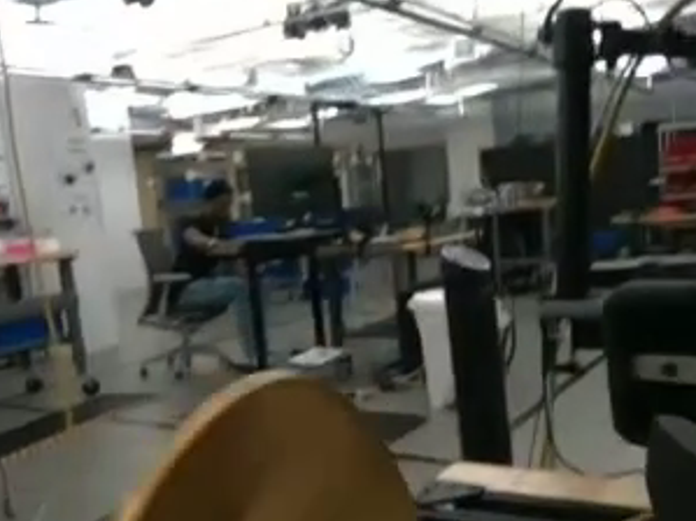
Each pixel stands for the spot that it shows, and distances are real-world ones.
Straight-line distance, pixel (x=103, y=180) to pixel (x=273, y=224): 1.75 m.
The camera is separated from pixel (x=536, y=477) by 0.76 m.
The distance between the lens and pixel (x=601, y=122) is 1.05 m.
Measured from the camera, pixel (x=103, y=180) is 5.71 m away.
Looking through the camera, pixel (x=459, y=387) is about 1.98 m away.
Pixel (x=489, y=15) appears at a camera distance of 5.63 m.
